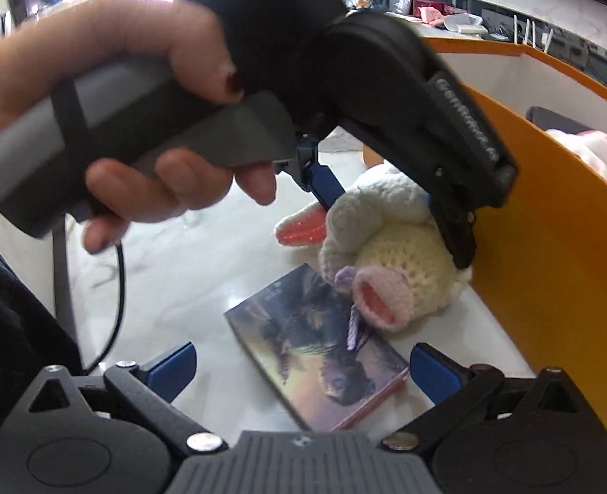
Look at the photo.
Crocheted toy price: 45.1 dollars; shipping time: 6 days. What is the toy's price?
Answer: The crocheted toy costs 45.1 dollars.
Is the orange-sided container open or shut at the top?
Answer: Open
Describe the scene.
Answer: A hand holds a dark handheld gripper whose jaws are around a crocheted toy with white, cream and pink parts. A small box or case with a dark picture on it lies on a white marbled surface, beside an orange-sided container. Another gripper's black jaws with blue pads show along the bottom of the view.
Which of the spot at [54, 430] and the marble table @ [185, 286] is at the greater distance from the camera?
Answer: The marble table @ [185, 286] is deeper.
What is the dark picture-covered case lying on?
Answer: A white marbled surface
